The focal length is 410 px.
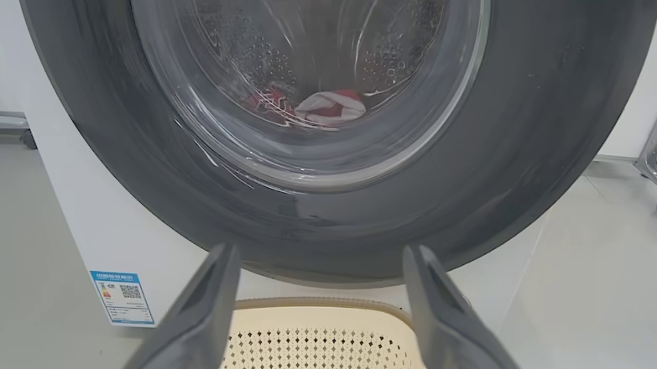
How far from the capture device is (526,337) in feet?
2.104

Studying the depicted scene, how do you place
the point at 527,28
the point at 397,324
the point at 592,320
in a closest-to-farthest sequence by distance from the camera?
the point at 527,28 < the point at 397,324 < the point at 592,320

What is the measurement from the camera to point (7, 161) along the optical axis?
41.69 inches

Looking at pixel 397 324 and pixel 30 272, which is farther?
pixel 30 272

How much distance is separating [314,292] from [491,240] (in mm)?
262

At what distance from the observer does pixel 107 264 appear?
534mm

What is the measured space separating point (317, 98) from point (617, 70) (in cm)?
31.7

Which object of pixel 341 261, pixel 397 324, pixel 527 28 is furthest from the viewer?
pixel 397 324

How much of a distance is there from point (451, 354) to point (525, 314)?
0.715m

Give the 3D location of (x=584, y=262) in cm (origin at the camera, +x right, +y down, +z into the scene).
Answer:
(51.8, 15.7, 81.1)

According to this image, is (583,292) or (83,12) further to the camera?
(583,292)

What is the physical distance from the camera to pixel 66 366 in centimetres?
56.2

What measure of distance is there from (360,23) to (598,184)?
0.967 meters

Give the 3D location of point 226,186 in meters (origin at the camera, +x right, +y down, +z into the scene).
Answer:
(-0.105, 0.003, 0.431)

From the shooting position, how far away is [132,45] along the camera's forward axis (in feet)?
1.277

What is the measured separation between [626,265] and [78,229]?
97.1cm

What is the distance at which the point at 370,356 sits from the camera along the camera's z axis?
0.526 metres

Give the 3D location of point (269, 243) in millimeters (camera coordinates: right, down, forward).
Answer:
(-60, 61, 420)

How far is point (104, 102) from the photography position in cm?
39.4

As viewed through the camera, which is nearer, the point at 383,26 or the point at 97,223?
the point at 383,26

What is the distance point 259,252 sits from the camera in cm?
41.8

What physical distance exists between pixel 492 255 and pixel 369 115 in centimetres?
23.1

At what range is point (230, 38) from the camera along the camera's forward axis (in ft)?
1.460
